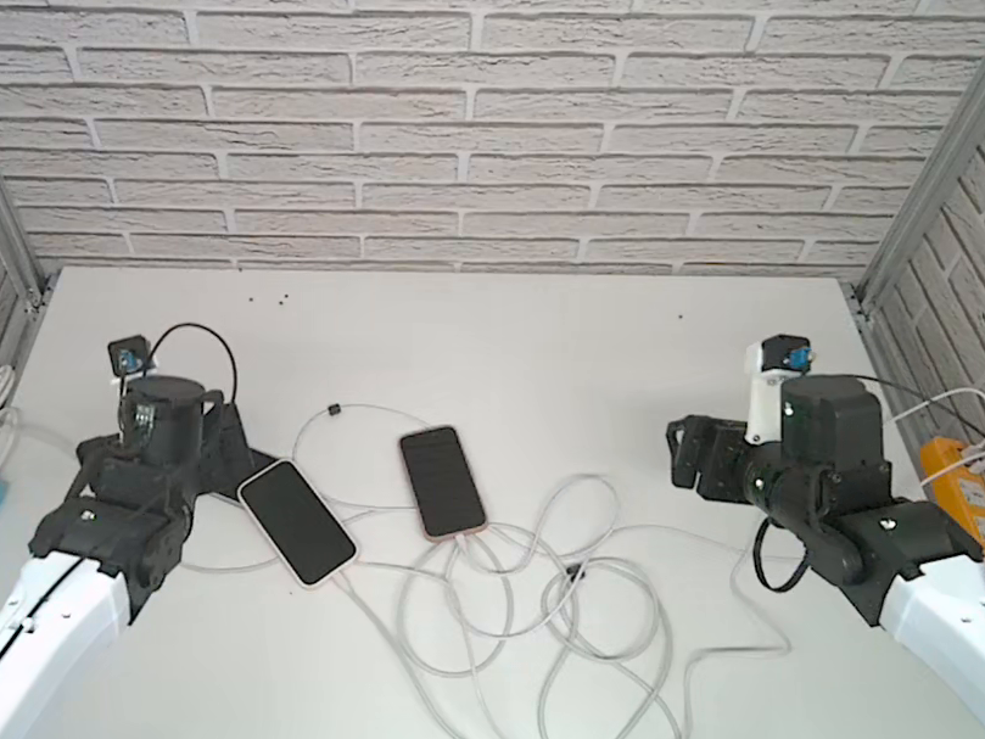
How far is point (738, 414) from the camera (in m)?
1.094
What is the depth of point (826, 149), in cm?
109.4
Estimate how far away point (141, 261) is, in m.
1.241
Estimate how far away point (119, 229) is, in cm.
119.5
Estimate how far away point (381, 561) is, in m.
0.965
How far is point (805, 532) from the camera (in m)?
0.618
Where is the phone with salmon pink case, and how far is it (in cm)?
(447, 500), 99.1 cm
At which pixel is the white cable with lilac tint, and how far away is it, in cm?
(331, 408), 109.0 cm
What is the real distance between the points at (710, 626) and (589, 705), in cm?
15.6
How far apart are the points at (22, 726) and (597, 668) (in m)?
0.588
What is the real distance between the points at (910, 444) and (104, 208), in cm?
107.3
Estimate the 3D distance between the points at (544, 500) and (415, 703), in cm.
26.7
